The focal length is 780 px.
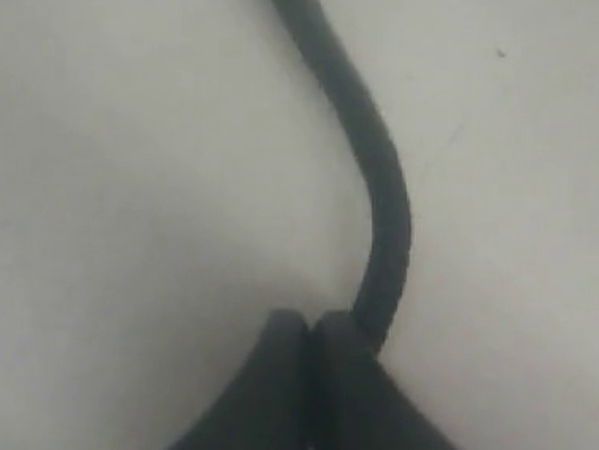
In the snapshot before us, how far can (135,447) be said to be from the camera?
0.14 meters

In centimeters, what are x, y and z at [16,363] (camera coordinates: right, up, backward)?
(-4.8, -2.3, -13.6)

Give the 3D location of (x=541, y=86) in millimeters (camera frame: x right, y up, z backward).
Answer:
(48, 27, -152)

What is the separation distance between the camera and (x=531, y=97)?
0.498 ft

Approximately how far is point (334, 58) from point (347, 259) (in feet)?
0.13

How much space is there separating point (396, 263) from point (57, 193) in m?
0.06

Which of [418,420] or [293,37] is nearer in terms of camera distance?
[418,420]

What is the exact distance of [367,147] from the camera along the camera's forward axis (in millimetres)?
147

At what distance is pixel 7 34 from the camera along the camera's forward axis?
146mm

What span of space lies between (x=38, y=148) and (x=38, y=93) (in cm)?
1.1

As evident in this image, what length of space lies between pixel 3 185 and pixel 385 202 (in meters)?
0.07

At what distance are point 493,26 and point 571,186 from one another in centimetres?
3.5

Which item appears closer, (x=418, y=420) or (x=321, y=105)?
(x=418, y=420)

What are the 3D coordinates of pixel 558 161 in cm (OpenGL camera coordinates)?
(5.0, 1.2, -15.0)

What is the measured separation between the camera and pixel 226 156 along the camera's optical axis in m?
0.14

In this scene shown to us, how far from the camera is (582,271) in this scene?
14.6cm

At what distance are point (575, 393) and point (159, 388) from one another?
0.07 m

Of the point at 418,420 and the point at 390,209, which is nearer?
the point at 418,420

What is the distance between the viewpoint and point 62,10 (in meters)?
0.15

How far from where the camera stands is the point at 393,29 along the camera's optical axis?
15.2 centimetres

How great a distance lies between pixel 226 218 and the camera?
143mm
